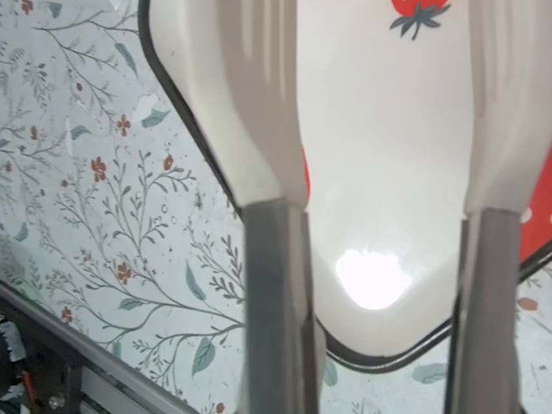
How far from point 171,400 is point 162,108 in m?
0.195

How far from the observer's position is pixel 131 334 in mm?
374

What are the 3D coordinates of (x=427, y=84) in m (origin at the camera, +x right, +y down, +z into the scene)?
(0.070, -0.053, 0.187)

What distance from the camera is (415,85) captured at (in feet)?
0.625

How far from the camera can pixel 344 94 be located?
0.217 m

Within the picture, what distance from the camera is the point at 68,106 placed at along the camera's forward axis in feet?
1.299

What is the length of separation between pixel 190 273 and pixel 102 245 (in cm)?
10.0

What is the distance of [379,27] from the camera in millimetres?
199

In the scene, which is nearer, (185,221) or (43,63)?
(185,221)

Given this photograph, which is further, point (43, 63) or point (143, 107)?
point (43, 63)

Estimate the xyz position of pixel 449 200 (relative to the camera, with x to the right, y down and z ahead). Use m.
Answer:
(0.080, -0.002, 0.187)

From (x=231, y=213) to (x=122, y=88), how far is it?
0.134m

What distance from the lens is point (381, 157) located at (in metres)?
0.208

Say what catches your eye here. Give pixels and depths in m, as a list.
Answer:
- strawberry tray (383, 146): 0.206 m

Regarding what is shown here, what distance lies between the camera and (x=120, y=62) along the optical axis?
1.127 feet

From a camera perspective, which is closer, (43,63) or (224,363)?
(224,363)

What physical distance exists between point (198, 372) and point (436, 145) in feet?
0.740

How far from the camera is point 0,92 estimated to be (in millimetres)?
468
